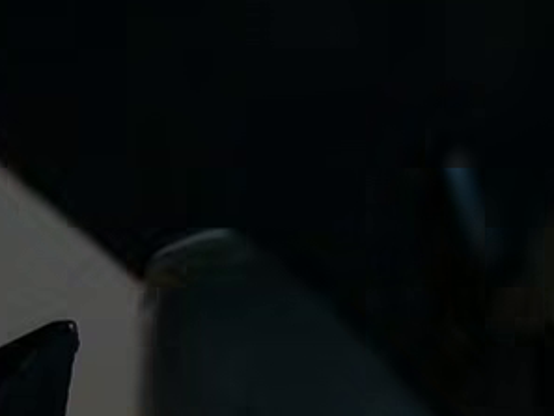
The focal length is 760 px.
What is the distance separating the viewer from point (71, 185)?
57.8 cm

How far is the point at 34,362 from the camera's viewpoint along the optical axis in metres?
0.10

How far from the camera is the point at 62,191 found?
57.7 cm

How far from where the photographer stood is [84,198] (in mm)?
579

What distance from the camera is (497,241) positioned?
0.62 metres

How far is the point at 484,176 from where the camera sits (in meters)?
0.63

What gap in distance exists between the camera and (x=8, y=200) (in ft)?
1.88

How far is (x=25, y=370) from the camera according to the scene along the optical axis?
92 mm
